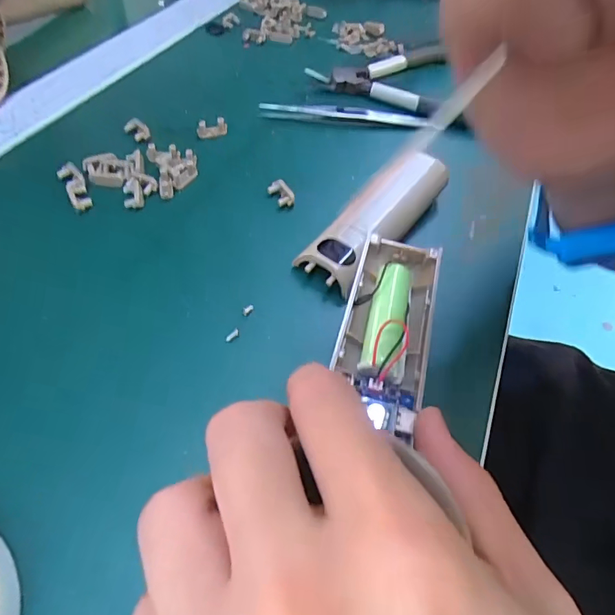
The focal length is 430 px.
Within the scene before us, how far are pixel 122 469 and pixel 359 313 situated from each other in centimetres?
12.1

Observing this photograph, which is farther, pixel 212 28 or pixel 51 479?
pixel 212 28

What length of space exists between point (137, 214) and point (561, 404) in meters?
0.319

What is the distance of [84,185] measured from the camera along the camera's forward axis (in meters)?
0.240

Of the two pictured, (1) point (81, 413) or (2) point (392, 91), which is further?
(2) point (392, 91)

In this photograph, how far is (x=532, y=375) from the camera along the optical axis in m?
0.332

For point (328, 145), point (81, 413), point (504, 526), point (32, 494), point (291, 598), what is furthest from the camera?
point (328, 145)

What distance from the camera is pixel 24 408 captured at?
0.184 meters

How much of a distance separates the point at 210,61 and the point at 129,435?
294 mm

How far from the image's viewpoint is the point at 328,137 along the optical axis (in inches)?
11.57

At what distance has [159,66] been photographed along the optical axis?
0.330 m

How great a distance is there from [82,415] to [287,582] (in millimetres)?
149

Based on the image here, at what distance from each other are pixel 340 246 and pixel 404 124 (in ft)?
0.466

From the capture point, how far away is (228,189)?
0.837 feet

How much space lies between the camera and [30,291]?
0.213m

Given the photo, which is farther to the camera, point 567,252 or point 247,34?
point 247,34

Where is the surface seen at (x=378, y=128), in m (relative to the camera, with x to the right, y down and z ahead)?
(0.049, -0.125, 0.300)

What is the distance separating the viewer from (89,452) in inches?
7.24

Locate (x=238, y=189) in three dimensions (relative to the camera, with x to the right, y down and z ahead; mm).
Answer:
(-41, -70, 256)

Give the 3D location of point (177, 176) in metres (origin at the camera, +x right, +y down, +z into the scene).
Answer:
(-0.076, -0.077, 0.252)

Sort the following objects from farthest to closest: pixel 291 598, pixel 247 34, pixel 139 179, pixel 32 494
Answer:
pixel 247 34 > pixel 139 179 > pixel 32 494 > pixel 291 598

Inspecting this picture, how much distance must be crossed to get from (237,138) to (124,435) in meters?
0.195

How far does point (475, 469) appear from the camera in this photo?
128mm
